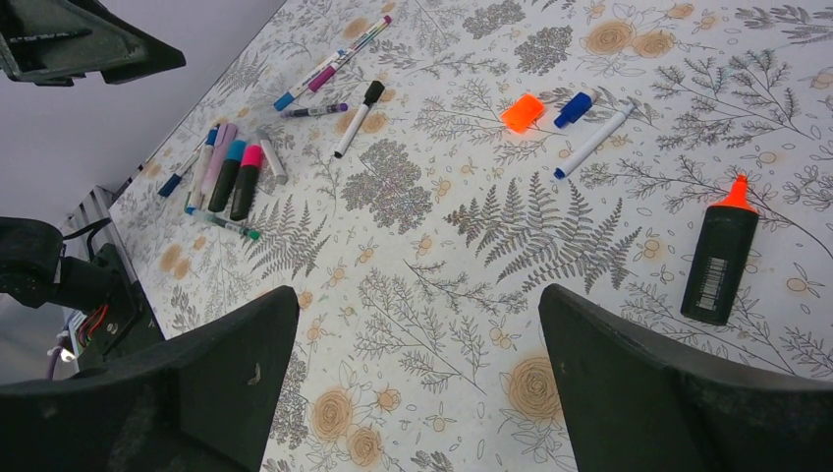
depth from camera for the cap @ column 525, row 112
Answer in cm.
37.9
depth from camera for the orange-capped black highlighter @ column 730, row 221
Answer in cm.
26.0
depth from camera for the thin white pen @ column 602, row 133
Answer in cm.
33.4
